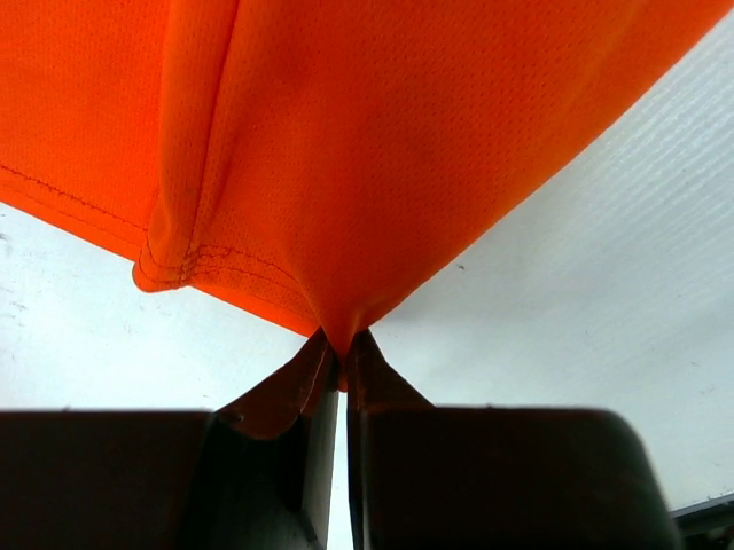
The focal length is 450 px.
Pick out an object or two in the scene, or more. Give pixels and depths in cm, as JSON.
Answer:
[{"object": "orange cloth", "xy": [344, 172], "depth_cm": 11.6}]

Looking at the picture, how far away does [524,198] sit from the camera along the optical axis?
0.12m

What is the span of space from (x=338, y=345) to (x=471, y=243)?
50mm

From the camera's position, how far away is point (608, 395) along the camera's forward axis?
0.17 m

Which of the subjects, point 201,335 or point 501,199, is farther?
point 201,335

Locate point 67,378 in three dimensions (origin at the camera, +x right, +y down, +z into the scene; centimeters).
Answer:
(-13.7, 4.5, 20.6)

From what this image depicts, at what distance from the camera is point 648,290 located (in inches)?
5.32

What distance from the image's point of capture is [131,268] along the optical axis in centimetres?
15.2

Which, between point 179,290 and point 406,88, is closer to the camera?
point 406,88

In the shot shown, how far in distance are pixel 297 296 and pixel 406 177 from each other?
2.17 inches

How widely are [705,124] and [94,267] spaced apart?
18.2 centimetres

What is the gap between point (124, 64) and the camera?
0.346ft

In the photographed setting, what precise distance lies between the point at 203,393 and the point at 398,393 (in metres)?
0.14

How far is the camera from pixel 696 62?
9.3 cm

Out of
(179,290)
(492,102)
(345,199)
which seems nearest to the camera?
(492,102)

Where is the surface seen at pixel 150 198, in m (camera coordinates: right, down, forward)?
(-0.061, -0.024, 0.129)

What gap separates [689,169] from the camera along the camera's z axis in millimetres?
108

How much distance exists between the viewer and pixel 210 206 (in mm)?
124
